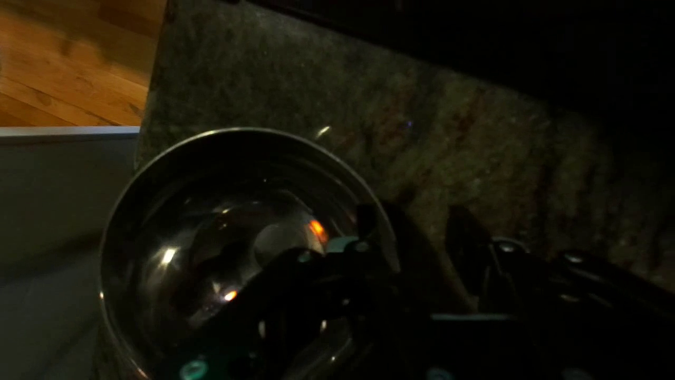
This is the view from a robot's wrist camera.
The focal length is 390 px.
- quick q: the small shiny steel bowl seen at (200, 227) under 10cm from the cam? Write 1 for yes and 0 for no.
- 0
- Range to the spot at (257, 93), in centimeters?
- 20.6cm
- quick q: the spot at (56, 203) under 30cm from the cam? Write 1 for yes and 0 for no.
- 0
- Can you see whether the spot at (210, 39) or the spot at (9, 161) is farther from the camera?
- the spot at (9, 161)
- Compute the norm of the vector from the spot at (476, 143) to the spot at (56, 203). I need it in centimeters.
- 56.6cm
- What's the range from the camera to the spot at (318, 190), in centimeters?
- 19.6cm
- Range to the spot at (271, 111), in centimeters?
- 20.5cm
